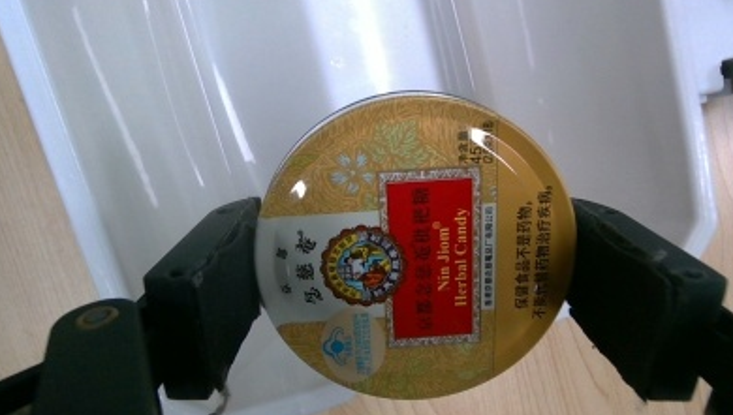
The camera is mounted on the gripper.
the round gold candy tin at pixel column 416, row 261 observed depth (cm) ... 8.0
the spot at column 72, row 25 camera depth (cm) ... 21.1
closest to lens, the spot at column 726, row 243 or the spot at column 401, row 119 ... spot at column 401, row 119
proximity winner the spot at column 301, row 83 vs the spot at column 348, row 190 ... spot at column 348, row 190
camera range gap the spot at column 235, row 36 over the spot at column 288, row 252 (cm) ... 14.1
